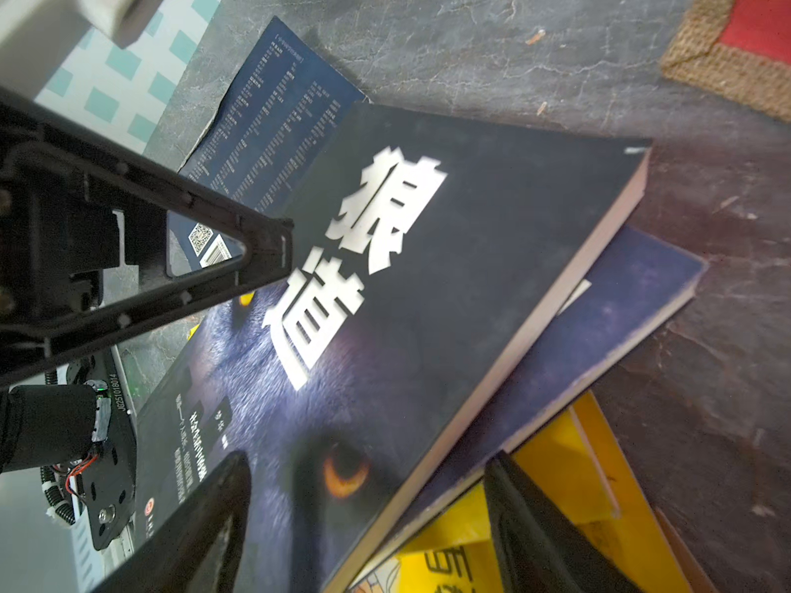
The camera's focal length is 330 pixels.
<question>Find the left/right offset of the dark blue book located at (288, 100) relative to the tips of the gripper. [mm]</question>
<answer>left: 63</answer>
<question>How far does the hand have to reach forward to get level with the dark blue book located at (288, 100)? [mm] Digits only.</question>
<answer>222</answer>
<question>In the wrist image, what vertical offset does the dark blue book located at (288, 100) have from the end effector's pointing axis? [mm]</question>
<answer>up: 94</answer>
